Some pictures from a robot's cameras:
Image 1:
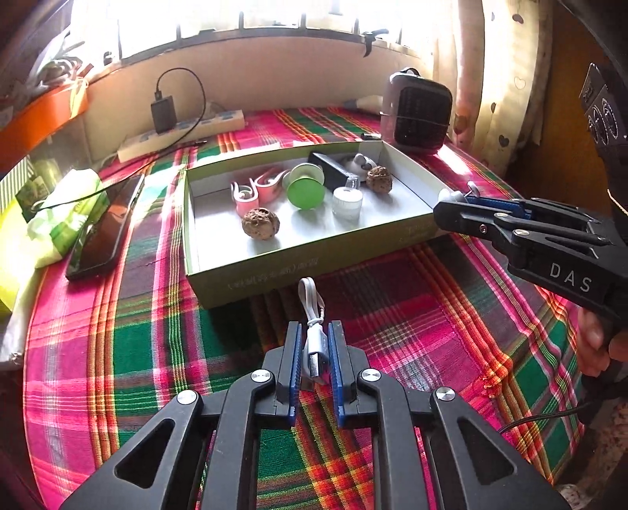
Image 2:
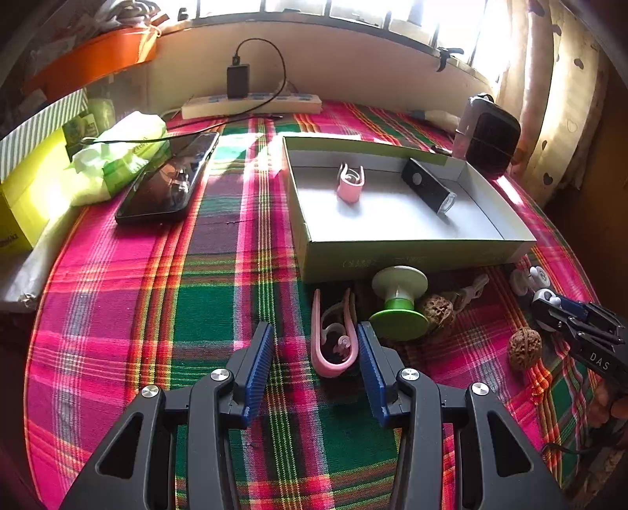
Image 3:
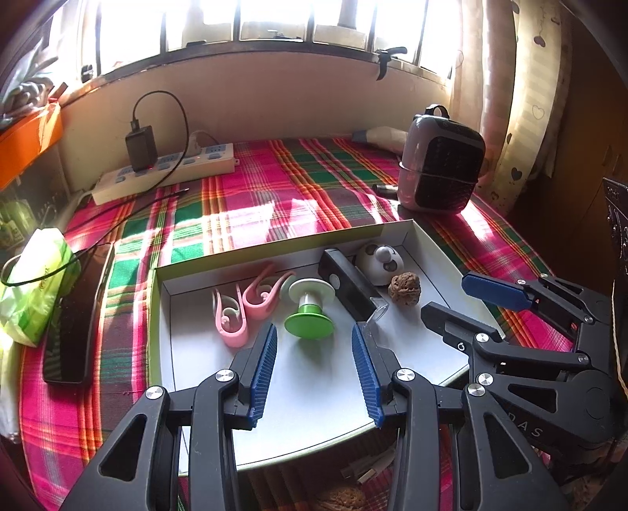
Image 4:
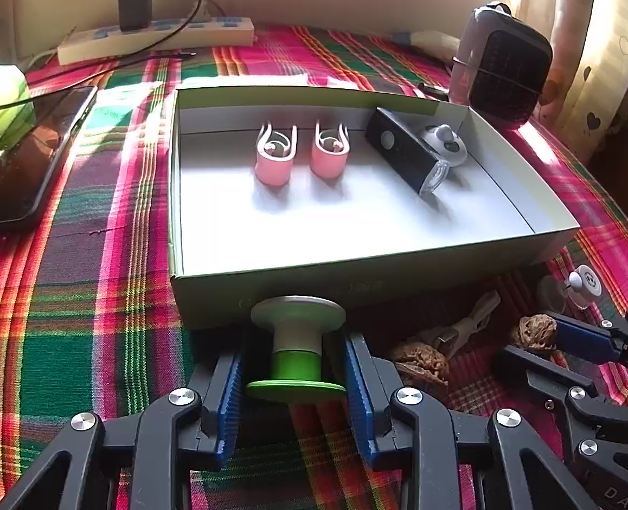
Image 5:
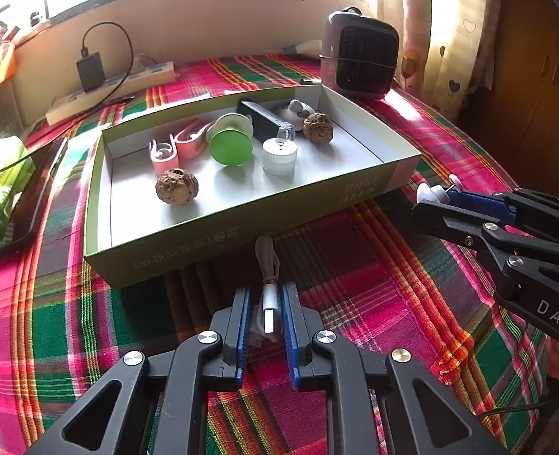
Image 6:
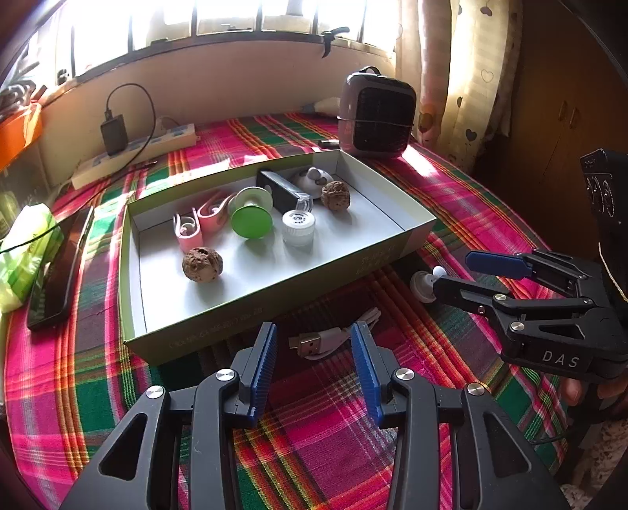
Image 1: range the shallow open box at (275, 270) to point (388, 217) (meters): 0.131
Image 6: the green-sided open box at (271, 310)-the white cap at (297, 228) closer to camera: green-sided open box
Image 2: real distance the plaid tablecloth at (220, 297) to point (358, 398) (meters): 0.097
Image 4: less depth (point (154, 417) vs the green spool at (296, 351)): point (154, 417)
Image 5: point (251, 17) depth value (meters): 0.391
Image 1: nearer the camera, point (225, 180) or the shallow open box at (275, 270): shallow open box at (275, 270)
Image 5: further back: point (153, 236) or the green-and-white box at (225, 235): green-and-white box at (225, 235)
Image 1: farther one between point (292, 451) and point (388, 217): point (388, 217)
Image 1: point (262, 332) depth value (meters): 0.145
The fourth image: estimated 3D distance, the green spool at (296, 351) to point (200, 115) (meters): 0.166
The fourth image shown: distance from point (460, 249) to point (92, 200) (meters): 0.189
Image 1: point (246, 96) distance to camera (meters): 0.433
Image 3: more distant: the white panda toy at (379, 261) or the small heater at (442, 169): small heater
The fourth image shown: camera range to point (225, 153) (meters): 0.195
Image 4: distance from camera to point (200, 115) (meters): 0.194
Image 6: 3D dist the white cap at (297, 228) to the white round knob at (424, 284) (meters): 0.104
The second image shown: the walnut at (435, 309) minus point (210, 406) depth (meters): 0.062
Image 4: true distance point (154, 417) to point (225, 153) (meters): 0.164
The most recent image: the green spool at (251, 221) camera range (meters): 0.183
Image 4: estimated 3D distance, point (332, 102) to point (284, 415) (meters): 0.198
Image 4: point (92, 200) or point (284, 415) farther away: point (92, 200)
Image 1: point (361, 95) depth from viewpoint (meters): 0.510
